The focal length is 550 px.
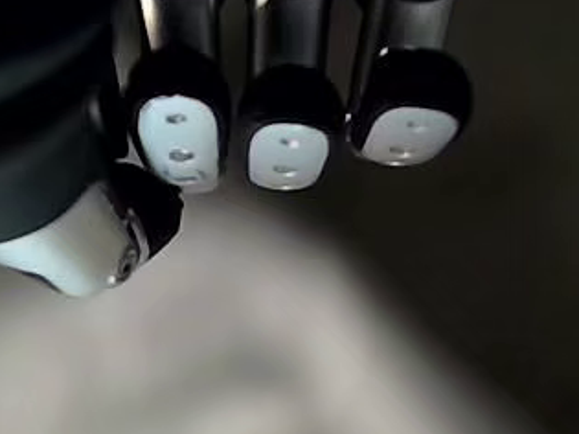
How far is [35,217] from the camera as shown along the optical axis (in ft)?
0.238

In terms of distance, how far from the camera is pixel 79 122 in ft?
0.219

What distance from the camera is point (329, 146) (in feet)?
0.347

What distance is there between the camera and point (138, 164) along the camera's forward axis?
0.099 m

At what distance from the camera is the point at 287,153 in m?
0.105

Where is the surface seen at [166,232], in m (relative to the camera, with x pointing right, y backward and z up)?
(-0.024, -0.105, -0.003)

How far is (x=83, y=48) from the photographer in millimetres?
60

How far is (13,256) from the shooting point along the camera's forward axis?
7.8cm

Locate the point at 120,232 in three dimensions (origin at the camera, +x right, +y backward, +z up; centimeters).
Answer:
(-2.8, -9.1, -0.3)

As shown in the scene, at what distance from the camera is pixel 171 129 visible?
92 mm

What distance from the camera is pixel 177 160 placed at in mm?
98
